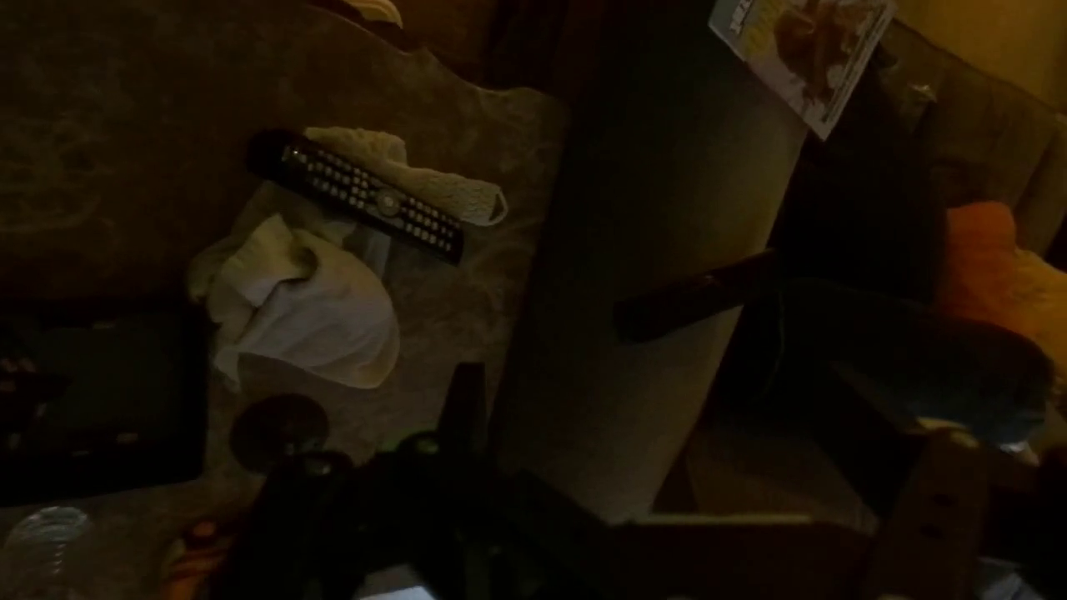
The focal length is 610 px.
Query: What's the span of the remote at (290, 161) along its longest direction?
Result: Best guess, 0.215 m.
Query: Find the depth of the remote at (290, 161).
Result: The remote at (290, 161) sits about 0.495 m away.
